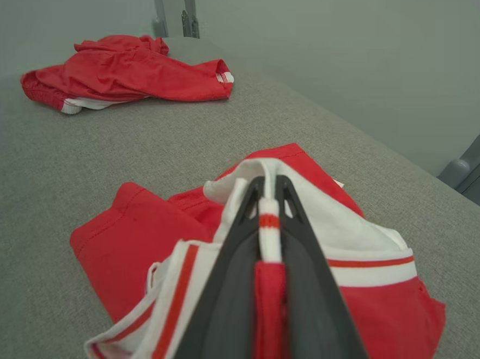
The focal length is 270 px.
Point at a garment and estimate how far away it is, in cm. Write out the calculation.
Location: (119, 71)
Opposite edges: (21, 81), (223, 61)
Apparent span = √((223 − 21)² + (81 − 61)²) = 203 px
Actual span ≈ 26.3 cm
Distance = focal length × actual span / apparent span = 270 × 26.3 / 203 = 35.0 cm
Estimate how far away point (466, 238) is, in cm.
23.2
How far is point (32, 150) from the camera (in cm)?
29.3
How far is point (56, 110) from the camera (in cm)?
34.8
